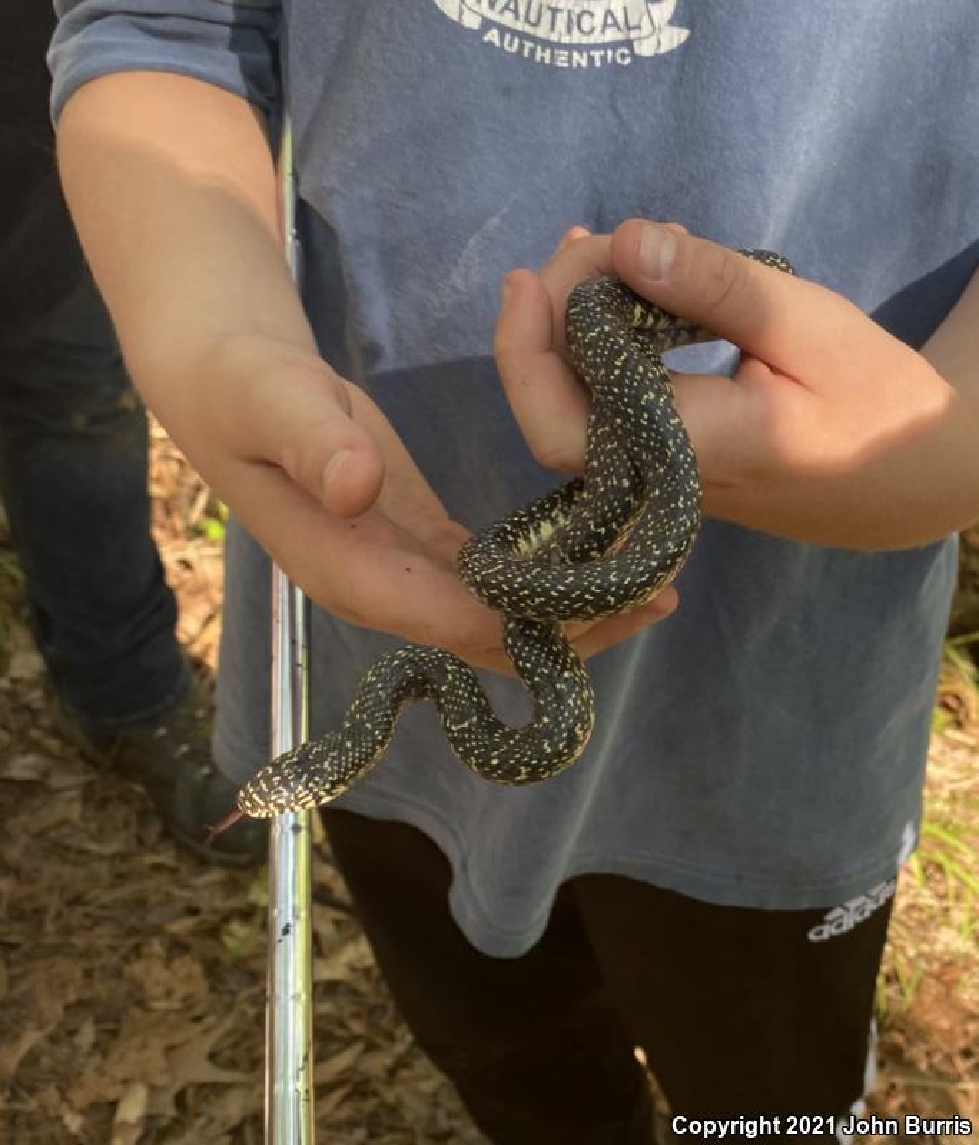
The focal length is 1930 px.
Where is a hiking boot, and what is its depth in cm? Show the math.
Location: (176, 776)
Endpoints: (56, 699), (262, 856)
Span in pixels = √((262 - 56)² + (856 - 699)²) = 259 px
Physical span ≈ 17.7 cm
Depth = focal length × physical span / span in pixels = 1930 × 17.7 / 259 = 131.9 cm
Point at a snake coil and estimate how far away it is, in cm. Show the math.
Location: (543, 573)
Endpoints: (259, 817), (762, 251)
Span in pixels = √((762 - 259)² + (817 - 251)²) = 757 px
Physical span ≈ 24.2 cm
Depth = focal length × physical span / span in pixels = 1930 × 24.2 / 757 = 61.7 cm
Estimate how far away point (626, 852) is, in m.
0.804
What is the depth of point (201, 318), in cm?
64.2
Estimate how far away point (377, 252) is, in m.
0.709
